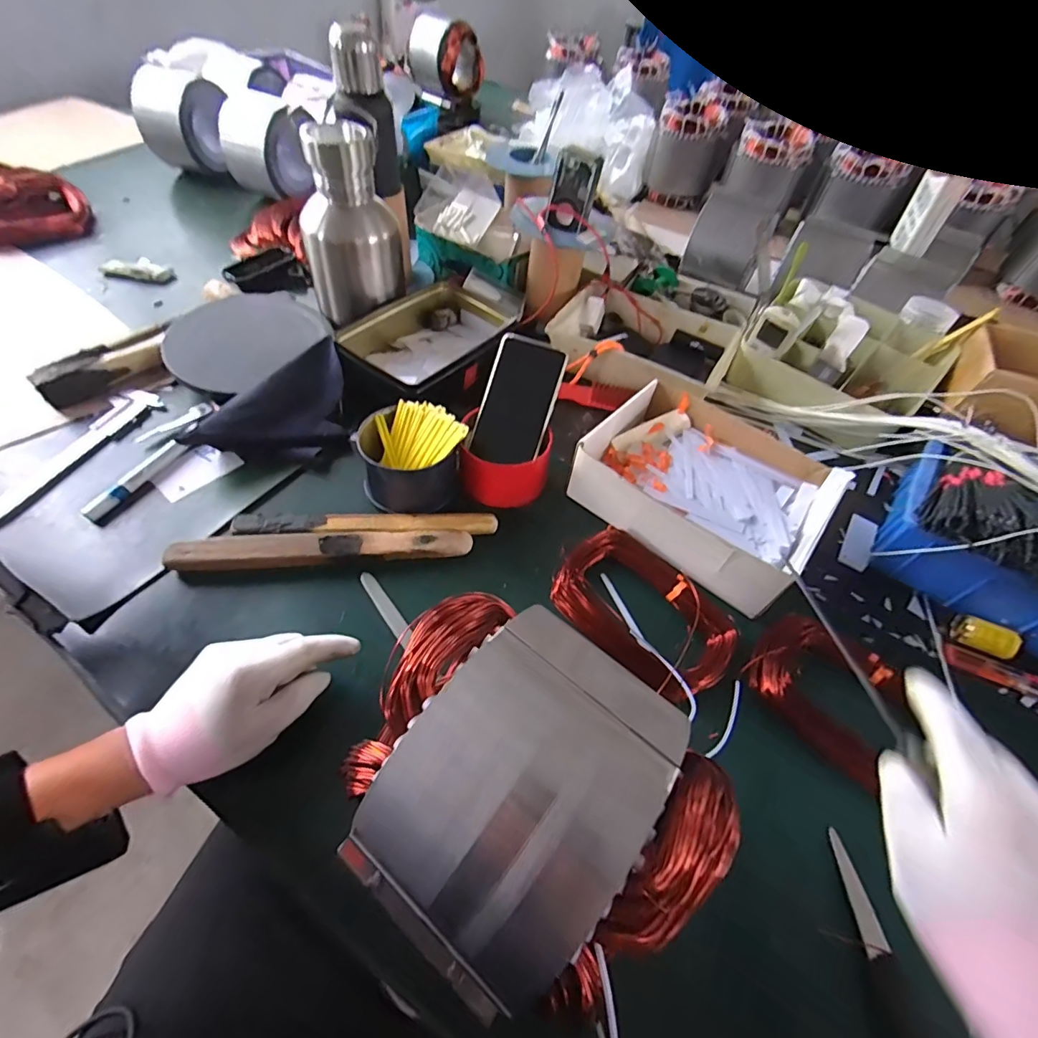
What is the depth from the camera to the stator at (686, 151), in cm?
110.7
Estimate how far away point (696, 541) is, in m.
0.495
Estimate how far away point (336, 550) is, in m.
0.455
